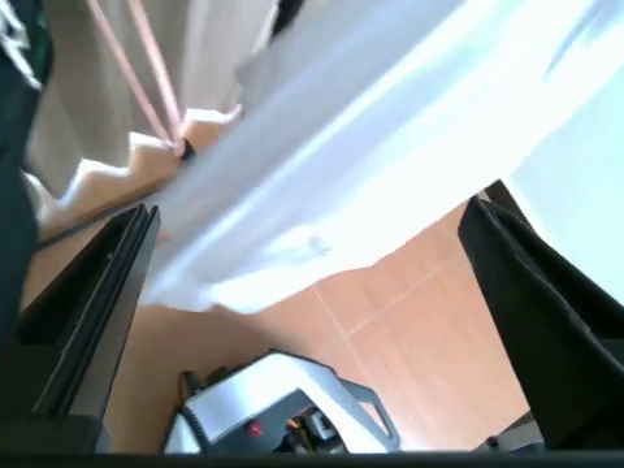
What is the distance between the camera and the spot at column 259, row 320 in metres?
From the lens, the spot at column 259, row 320 is about 1.28 meters away.
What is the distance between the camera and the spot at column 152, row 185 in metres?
From the lens, the spot at column 152, row 185 is about 1.28 meters away.
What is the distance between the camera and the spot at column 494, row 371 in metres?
From the lens, the spot at column 494, row 371 is about 1.49 meters away.
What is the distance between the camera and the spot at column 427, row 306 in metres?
From the lens, the spot at column 427, row 306 is about 1.49 meters away.
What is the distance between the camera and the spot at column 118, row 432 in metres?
From the lens, the spot at column 118, row 432 is about 1.06 meters away.
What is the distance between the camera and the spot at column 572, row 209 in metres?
From the lens, the spot at column 572, row 209 is about 1.51 meters away.
